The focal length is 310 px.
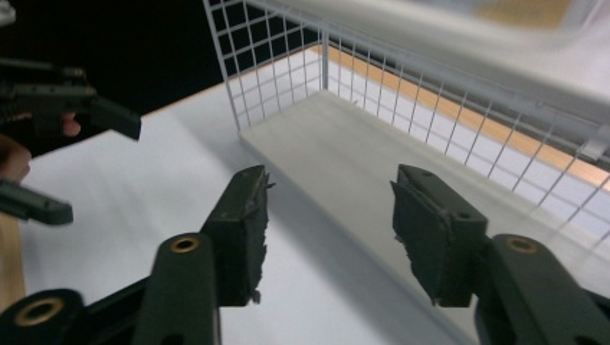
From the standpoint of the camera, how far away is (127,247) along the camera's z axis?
0.32 metres

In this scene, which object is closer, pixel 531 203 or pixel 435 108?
pixel 531 203

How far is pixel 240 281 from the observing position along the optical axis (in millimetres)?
67

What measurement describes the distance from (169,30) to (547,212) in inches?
30.67

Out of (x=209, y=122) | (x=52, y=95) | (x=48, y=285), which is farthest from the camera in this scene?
(x=209, y=122)

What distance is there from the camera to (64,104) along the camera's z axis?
23.9 centimetres

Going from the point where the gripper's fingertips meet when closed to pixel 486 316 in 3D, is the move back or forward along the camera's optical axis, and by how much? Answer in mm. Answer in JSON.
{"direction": "back", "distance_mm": 44}

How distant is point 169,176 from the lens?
0.38 metres

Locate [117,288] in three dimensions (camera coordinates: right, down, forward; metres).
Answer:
(-0.172, 0.107, 0.285)

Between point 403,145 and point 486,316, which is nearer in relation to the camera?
point 486,316

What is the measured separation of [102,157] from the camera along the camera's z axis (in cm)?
41.4

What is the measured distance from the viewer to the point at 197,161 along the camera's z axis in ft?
1.30

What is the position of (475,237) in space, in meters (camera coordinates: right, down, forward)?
(0.040, 0.015, 0.073)

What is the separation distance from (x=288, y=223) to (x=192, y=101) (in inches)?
11.38

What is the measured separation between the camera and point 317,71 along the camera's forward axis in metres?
0.53

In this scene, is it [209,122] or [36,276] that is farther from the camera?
[209,122]

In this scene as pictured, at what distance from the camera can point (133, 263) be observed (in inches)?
11.88

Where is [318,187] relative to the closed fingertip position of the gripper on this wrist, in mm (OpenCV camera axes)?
(6, 10, 221)

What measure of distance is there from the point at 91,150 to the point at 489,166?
1.668 feet

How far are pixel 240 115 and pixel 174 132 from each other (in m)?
0.10

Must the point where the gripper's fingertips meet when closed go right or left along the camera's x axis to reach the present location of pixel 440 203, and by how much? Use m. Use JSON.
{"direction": "right", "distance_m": 0.026}

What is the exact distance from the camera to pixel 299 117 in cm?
42.4

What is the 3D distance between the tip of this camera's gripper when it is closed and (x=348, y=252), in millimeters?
197

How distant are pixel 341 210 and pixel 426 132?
174 millimetres

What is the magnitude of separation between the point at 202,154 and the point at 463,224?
1.236 feet

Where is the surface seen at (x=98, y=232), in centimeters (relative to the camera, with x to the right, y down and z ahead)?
(-21.9, 6.4, 33.0)

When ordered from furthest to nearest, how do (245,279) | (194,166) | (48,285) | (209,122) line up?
1. (209,122)
2. (194,166)
3. (48,285)
4. (245,279)
